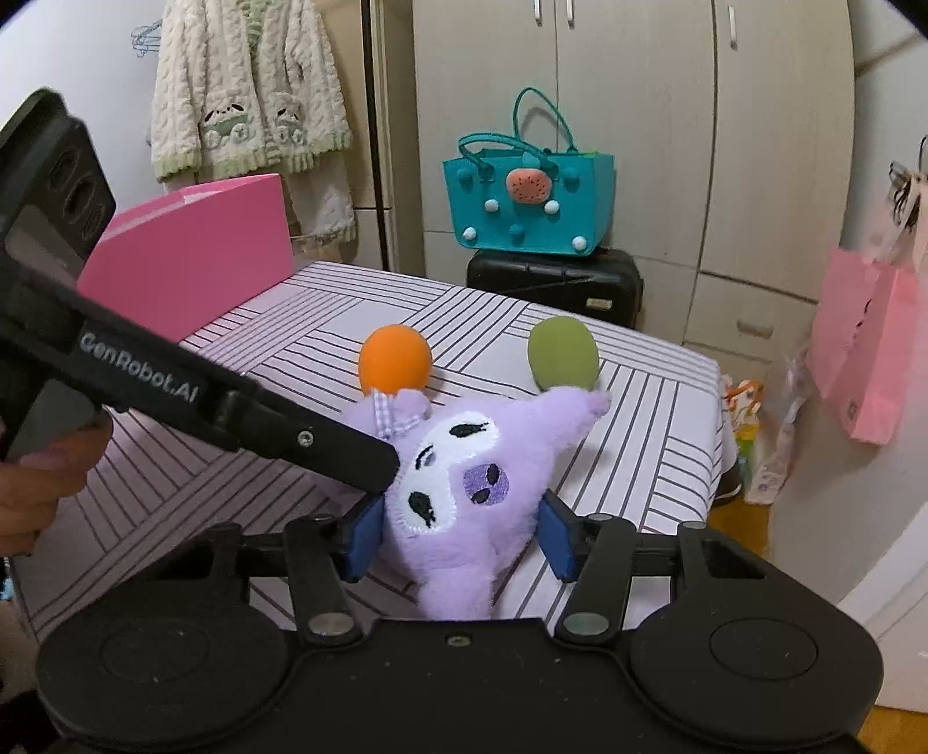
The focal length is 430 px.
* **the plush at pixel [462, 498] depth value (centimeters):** 13.4
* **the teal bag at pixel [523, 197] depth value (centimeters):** 71.1
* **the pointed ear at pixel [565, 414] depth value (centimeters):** 15.2
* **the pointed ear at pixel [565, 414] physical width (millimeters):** 21
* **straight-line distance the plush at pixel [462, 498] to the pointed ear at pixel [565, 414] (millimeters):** 49
